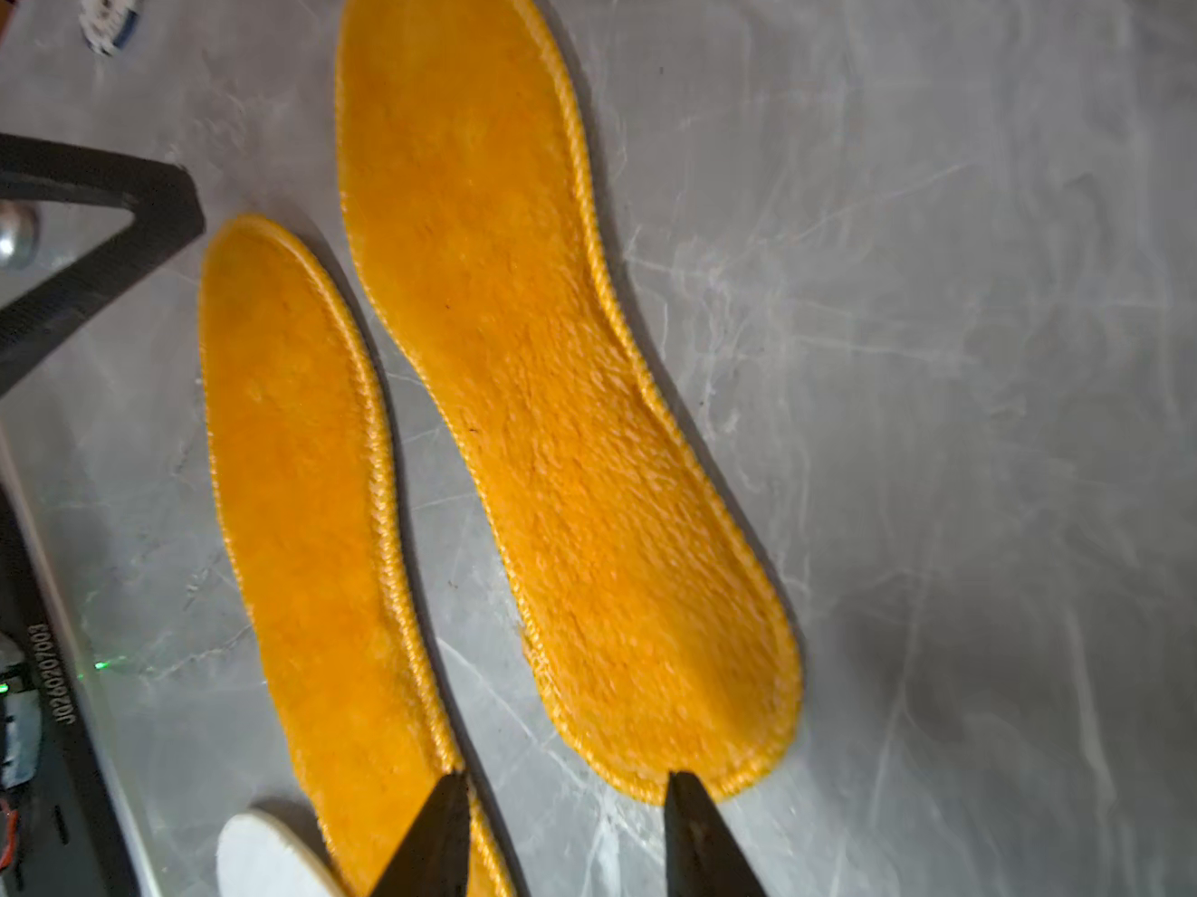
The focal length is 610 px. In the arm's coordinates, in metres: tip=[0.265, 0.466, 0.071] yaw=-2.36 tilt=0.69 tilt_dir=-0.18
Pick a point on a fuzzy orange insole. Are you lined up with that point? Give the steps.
Fuzzy orange insole: at (304, 478)
Where the gripper would land if it went straight down: (662, 717)
Error right in the image ≈ -0.114 m
Error up in the image ≈ 0.053 m
Image right, in the arm's axes = (cos(yaw), sin(yaw)) = (cos(-2.36), sin(-2.36)) = (-0.710, -0.704)
Image up, in the arm's axes = (-sin(yaw), cos(yaw)) = (0.704, -0.710)
Move = error right * image right + error up * image up = -0.114 * (-0.710, -0.704) + 0.053 * (0.704, -0.710) = (0.118, 0.043) m
New position = tip + move = (0.265, 0.466) + (0.118, 0.043) = (0.383, 0.509) m
Distance to move = sqrt(0.118^2 + 0.043^2) = 0.126 m
Lined up (within 0.02 m)? 0.126 >= 0.02, so no
